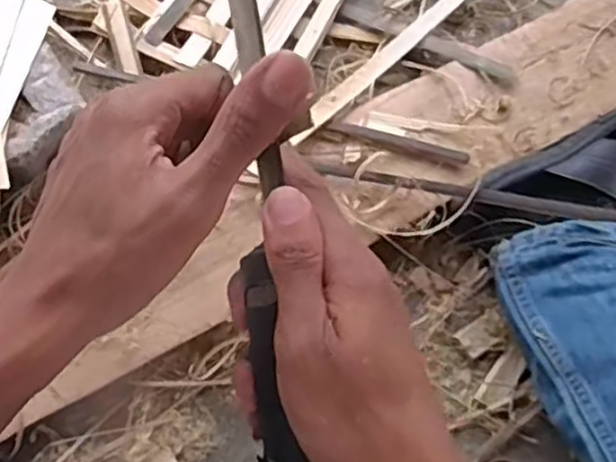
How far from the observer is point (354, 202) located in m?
0.685

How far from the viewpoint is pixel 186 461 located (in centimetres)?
64.8

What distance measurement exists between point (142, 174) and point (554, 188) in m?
0.523

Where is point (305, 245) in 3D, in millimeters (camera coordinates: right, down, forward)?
(-3, 5, 279)

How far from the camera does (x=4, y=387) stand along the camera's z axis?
0.807 feet

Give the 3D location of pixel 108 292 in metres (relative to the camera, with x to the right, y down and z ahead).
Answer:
(-0.072, 0.022, 0.247)

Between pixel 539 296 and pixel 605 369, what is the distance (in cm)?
9.4

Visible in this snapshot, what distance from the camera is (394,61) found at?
0.751m

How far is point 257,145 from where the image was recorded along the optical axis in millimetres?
242

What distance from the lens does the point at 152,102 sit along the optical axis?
0.264m

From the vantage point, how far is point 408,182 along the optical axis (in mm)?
685

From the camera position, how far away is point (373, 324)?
270mm

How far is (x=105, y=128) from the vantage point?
0.257 meters

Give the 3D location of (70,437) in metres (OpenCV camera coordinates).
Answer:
(-0.218, 0.188, 0.627)
